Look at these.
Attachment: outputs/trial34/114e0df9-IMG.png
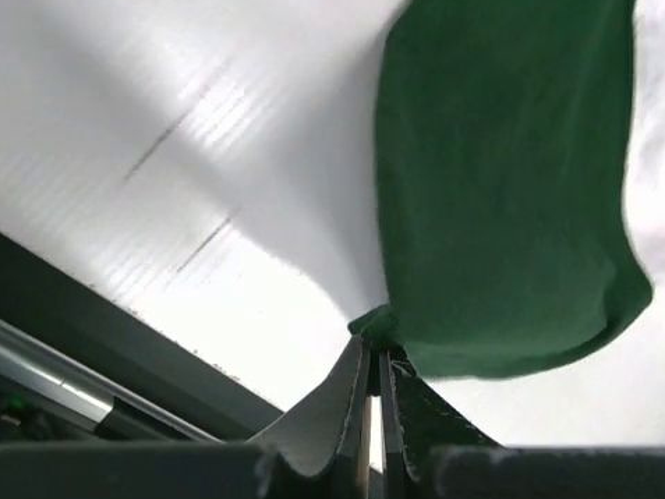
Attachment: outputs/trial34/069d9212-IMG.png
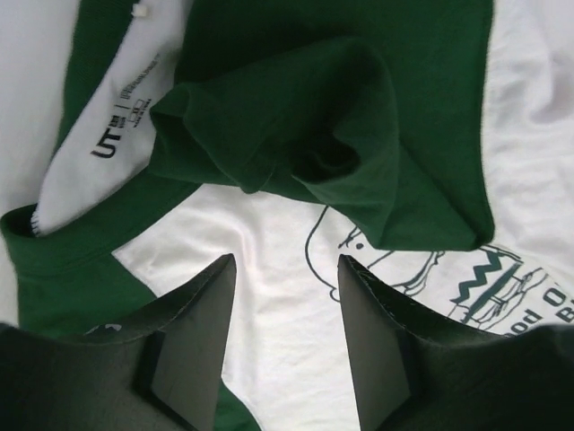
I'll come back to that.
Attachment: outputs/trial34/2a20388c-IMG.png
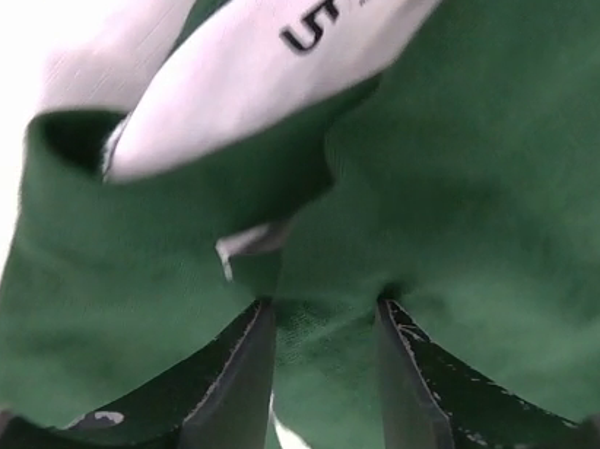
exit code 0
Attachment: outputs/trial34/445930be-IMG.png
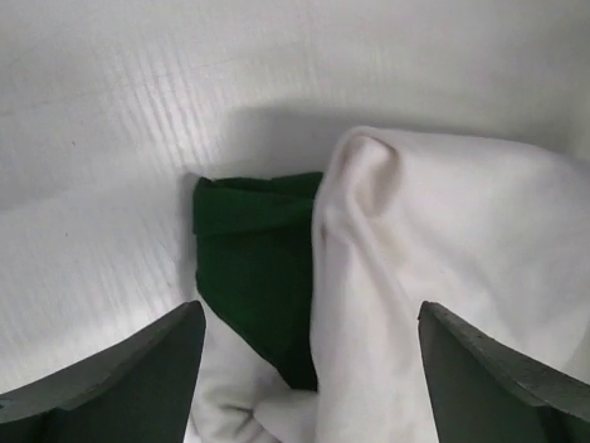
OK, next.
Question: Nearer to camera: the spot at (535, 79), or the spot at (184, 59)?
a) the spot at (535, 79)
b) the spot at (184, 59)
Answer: b) the spot at (184, 59)

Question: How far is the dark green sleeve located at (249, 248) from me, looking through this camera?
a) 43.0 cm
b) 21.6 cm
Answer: b) 21.6 cm

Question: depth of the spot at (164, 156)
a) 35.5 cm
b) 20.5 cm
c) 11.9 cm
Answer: b) 20.5 cm

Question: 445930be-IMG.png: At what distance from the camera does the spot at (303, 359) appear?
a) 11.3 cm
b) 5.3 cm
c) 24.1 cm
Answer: c) 24.1 cm

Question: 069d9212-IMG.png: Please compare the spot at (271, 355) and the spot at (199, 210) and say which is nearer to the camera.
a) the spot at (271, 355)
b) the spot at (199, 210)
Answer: b) the spot at (199, 210)

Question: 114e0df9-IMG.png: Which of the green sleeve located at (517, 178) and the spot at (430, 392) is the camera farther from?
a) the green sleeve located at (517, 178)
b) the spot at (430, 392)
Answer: a) the green sleeve located at (517, 178)

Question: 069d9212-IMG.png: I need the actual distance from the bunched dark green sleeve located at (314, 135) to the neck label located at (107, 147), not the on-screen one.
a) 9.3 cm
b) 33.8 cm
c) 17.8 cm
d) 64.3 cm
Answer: a) 9.3 cm

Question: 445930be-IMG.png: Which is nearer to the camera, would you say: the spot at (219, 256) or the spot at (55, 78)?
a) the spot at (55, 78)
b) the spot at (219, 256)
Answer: a) the spot at (55, 78)

